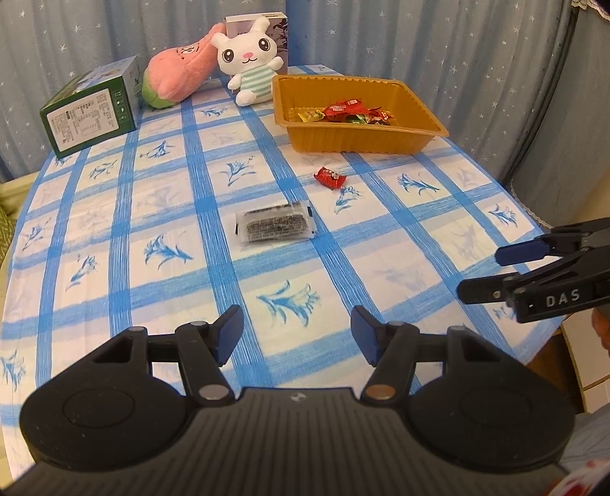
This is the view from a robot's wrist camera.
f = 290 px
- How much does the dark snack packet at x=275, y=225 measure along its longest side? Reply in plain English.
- Roughly 9 cm at its longest.
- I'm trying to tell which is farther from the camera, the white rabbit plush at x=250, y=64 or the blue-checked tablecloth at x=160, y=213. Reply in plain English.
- It would be the white rabbit plush.
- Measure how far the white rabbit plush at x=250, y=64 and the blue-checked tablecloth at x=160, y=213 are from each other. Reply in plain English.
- They're about 35 cm apart.
